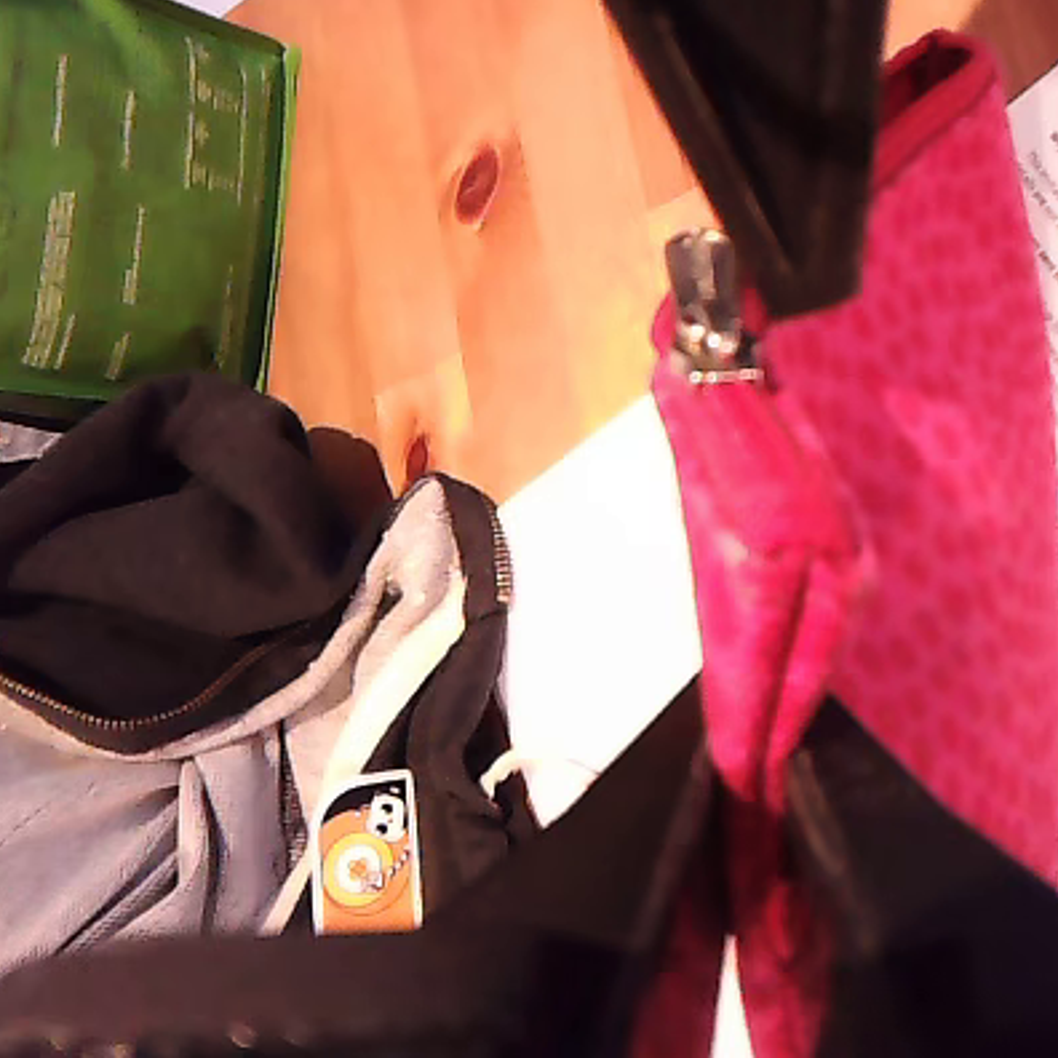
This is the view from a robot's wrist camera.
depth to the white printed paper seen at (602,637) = 40.6 cm.
